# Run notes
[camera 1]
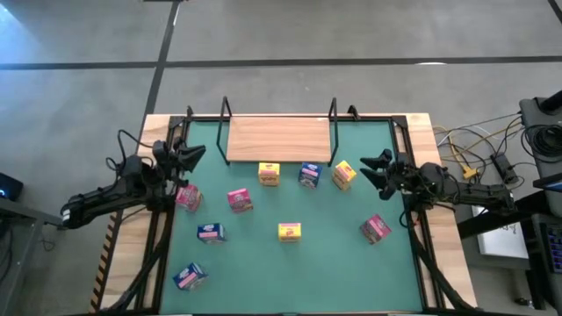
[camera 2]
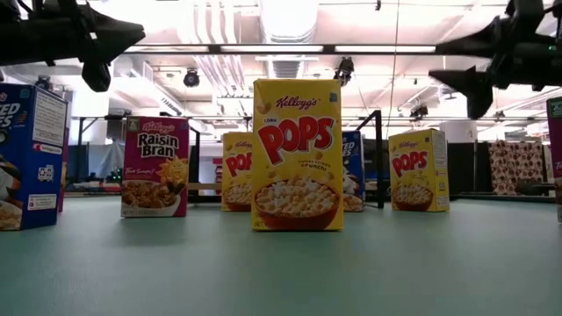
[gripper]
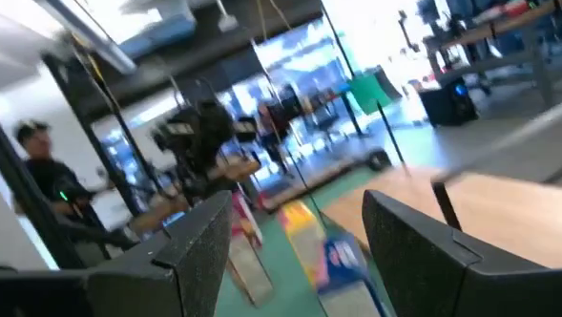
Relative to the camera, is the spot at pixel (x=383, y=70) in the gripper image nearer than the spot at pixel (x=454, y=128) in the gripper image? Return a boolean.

false

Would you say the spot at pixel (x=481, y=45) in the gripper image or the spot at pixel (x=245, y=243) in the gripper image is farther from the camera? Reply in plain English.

The spot at pixel (x=481, y=45) in the gripper image lies farther out.

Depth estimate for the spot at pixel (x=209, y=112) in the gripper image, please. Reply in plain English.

Its depth is about 0.57 meters.

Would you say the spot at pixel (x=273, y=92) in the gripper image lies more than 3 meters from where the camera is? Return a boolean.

true

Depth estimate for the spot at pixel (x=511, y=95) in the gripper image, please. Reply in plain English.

The camera is 3.19 meters from the spot at pixel (x=511, y=95) in the gripper image.

